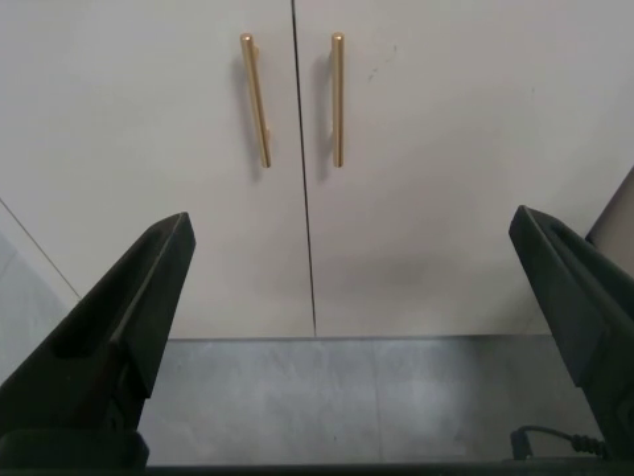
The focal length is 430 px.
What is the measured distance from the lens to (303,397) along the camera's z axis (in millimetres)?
842

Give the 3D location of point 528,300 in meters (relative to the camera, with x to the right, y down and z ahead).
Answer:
(0.355, 0.105, 0.714)

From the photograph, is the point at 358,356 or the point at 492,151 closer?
the point at 492,151

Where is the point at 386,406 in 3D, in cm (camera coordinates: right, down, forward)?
(13.4, 32.5, 82.7)

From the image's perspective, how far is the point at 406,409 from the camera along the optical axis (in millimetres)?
823

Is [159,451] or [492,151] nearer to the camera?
[492,151]

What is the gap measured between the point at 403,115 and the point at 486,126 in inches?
3.60

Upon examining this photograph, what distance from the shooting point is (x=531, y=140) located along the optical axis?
0.467 meters

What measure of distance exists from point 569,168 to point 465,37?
0.224m

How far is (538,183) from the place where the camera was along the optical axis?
1.689ft

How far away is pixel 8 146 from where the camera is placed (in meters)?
0.471

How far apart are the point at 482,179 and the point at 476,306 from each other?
0.293 metres

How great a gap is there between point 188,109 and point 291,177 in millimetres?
134

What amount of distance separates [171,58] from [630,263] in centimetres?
58.4

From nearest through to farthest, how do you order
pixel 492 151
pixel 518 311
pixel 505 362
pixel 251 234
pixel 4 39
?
pixel 4 39 < pixel 492 151 < pixel 251 234 < pixel 518 311 < pixel 505 362

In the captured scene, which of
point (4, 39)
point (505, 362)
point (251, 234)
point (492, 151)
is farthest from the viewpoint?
point (505, 362)

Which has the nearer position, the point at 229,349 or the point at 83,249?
the point at 83,249

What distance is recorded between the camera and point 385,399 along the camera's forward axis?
0.835m

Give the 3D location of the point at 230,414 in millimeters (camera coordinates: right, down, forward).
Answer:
(-166, 338, 822)

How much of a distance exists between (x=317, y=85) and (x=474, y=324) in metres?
0.546

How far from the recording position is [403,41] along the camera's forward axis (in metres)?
0.384

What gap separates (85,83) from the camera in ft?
1.361

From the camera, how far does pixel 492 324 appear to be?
772 millimetres
